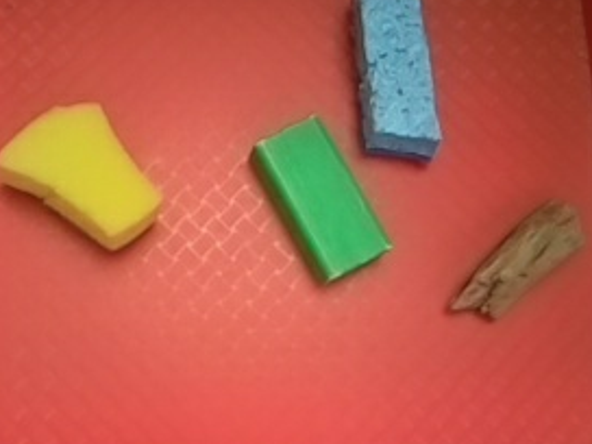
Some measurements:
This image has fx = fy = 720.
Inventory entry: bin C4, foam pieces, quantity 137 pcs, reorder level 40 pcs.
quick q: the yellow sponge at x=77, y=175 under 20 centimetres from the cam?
No.
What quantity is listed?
The listed quantity is 137 pcs.
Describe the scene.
Four objects lie spread out on a red surface with a woven-looking pattern. There is a yellow sponge-like piece on the left, a green block in the middle, a blue porous piece at the top and a rough piece of brown wood on the right.
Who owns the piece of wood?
The photo doesn't show who owns it, so I can't tell.
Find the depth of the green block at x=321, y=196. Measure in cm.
Roughly 29.3 centimetres.
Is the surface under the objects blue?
No, the surface under the objects is red.
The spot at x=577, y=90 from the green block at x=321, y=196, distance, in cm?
Roughly 13.1 centimetres.
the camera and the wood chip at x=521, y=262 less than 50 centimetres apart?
Yes.
